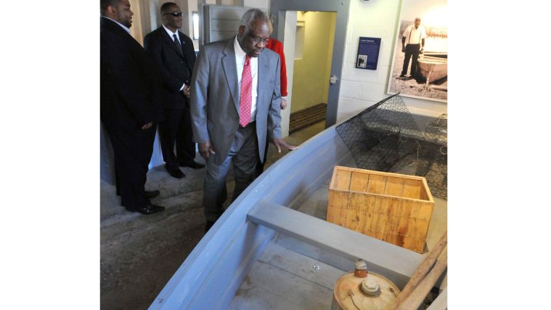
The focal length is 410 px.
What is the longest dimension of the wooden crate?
0.63 metres.
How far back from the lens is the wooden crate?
2.41 metres.
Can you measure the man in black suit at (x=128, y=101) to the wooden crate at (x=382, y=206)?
1.80 metres.
